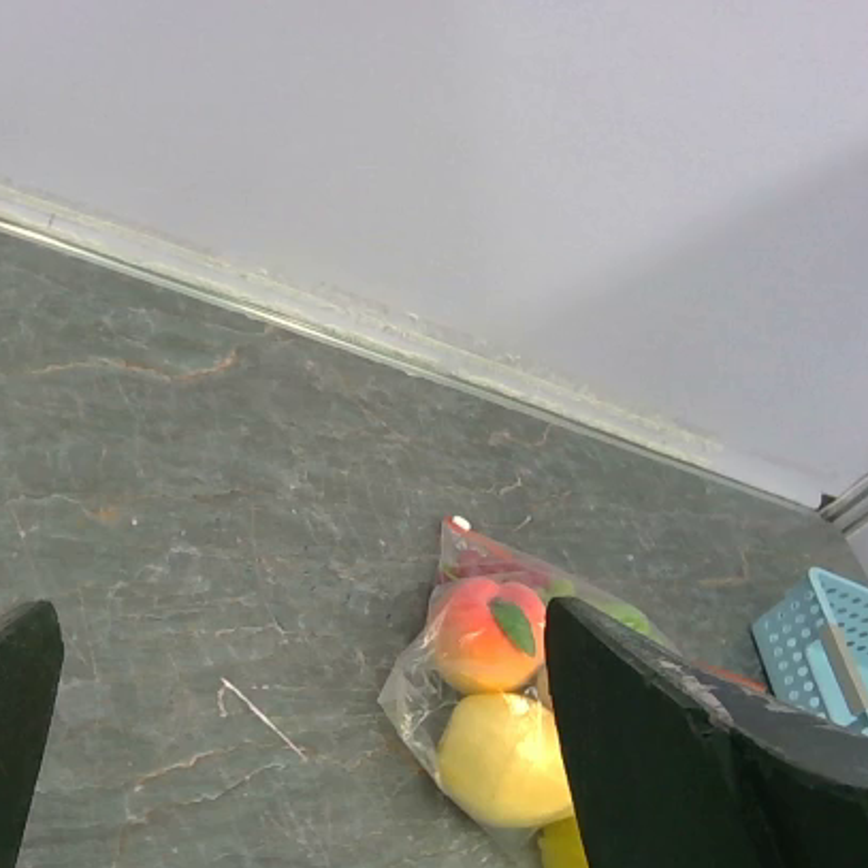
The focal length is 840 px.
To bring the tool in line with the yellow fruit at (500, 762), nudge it right.
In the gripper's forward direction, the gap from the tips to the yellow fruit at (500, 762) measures 4.2 inches.
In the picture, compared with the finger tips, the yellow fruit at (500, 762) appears lower.
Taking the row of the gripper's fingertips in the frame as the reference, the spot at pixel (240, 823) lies below it.
